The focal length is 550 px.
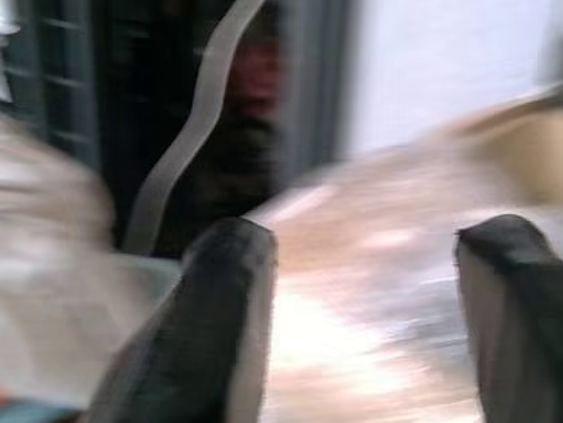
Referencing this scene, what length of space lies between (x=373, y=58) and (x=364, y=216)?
1.972 feet

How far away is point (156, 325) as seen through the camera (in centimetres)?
6.8

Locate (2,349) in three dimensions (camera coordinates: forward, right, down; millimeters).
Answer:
(363, -176, 87)

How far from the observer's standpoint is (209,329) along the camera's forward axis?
0.217 feet

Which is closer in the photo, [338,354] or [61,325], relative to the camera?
[338,354]

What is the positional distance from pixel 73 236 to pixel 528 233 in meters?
0.381

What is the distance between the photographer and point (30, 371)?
37.1cm

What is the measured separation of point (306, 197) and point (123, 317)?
0.237m

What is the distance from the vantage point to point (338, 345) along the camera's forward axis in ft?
0.574

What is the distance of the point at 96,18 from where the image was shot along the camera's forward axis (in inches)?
40.92

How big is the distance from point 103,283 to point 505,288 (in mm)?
378

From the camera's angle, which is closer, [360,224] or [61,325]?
[360,224]

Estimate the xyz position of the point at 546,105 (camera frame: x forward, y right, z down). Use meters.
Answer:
(0.388, 0.194, -0.078)

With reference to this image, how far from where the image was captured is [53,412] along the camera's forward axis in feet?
1.295

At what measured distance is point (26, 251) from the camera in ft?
1.272

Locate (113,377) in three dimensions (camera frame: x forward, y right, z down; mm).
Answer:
(66, -19, 19)

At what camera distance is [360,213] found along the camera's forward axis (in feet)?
0.718

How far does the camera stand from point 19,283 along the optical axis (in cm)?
37.6

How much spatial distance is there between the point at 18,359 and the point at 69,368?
3.2 centimetres

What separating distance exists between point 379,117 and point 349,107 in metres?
0.046
